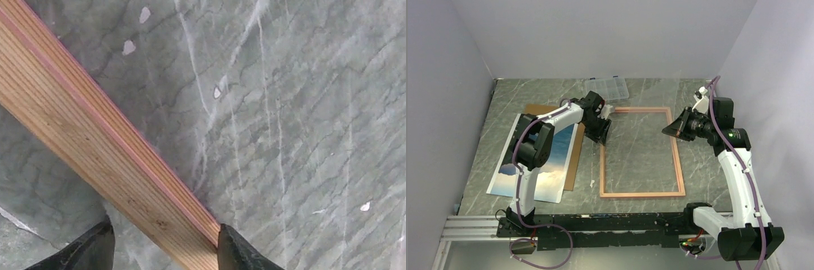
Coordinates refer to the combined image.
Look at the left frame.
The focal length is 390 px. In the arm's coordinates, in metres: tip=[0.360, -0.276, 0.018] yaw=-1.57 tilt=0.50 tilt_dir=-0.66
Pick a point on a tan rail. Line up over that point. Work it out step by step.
Tan rail: at (60, 103)
Spot straight below the gripper: (163, 230)
Error right in the picture ≈ -0.032 m
Error up in the picture ≈ 0.057 m
Picture right, in the arm's axes = (cos(yaw), sin(yaw)) = (cos(-1.57), sin(-1.57)) = (0.001, -1.000)
Picture up, in the arm's axes = (-sin(yaw), cos(yaw)) = (1.000, 0.001)
Move = error right × picture right + error up × picture up = -0.032 × (0.001, -1.000) + 0.057 × (1.000, 0.001) = (0.057, 0.032) m
Target = tip + move = (0.360, -0.276) + (0.057, 0.032) = (0.417, -0.244) m
Distance to move = √(0.057² + 0.032²) = 0.065 m
Lined up before moving (within 0.02 m)? 0.065 ≥ 0.02, so no
